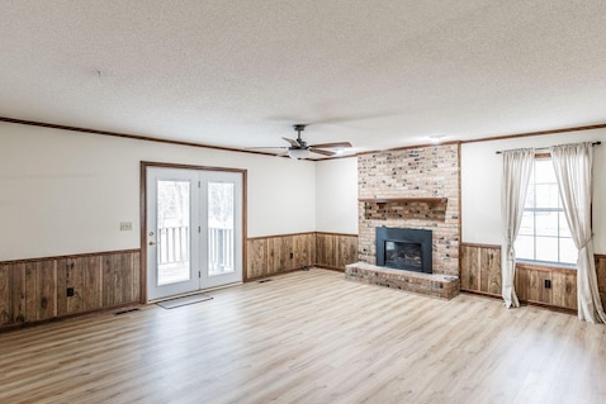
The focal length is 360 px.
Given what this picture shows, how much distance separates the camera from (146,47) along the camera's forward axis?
2.37 m

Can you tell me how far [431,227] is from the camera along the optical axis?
6363 millimetres

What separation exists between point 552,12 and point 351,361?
313 cm

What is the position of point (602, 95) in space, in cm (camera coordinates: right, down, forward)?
(285, -101, 342)

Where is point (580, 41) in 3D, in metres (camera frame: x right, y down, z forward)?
(1.74, -1.01, 2.26)

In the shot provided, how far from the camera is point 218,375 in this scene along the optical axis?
3.23 meters

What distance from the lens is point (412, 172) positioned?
6.59m

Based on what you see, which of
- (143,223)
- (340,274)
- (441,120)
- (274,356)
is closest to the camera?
(274,356)

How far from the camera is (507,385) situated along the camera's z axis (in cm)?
304

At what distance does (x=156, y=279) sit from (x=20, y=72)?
3.61m

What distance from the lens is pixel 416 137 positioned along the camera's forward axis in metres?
5.65

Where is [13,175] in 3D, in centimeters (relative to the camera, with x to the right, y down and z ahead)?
(-350, -32, 442)

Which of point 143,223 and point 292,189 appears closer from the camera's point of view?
point 143,223

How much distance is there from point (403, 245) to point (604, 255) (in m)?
2.92

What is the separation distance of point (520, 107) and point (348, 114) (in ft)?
5.98

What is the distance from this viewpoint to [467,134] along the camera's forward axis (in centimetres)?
543

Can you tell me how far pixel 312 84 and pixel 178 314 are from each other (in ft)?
12.1

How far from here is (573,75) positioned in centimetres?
287

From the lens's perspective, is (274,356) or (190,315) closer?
(274,356)

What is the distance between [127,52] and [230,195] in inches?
172

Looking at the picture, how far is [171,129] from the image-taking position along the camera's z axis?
5.00 m

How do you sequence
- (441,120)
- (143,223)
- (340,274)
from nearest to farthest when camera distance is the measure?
1. (441,120)
2. (143,223)
3. (340,274)

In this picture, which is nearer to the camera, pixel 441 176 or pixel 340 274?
pixel 441 176
